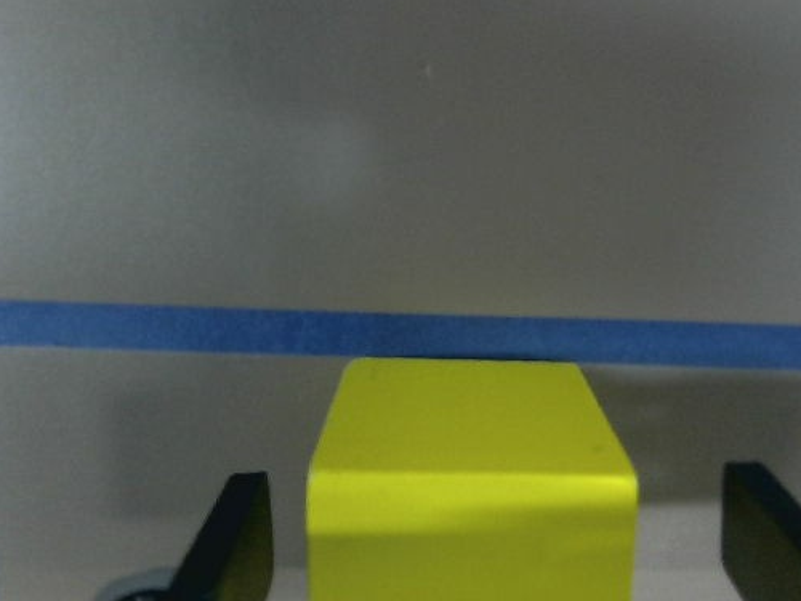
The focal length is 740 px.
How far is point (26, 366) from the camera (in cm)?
16.1
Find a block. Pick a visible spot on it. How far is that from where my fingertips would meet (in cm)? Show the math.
Where the fingertips would meet: pixel (491, 485), depth ≈ 16.0 cm
Block: pixel (470, 479), depth ≈ 11.1 cm
Ahead = object depth − fingertip depth = 11.1 − 16.0 = -4.9 cm
Right of the fingertips ≈ -0.7 cm
Down from the fingertips ≈ -1.8 cm
Straight-line distance = √(ahead² + right² + down²) = √((-4.9)² + (-0.7)² + (-1.8)²) = 5.3 cm
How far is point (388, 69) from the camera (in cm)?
15.3
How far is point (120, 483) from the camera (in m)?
0.17
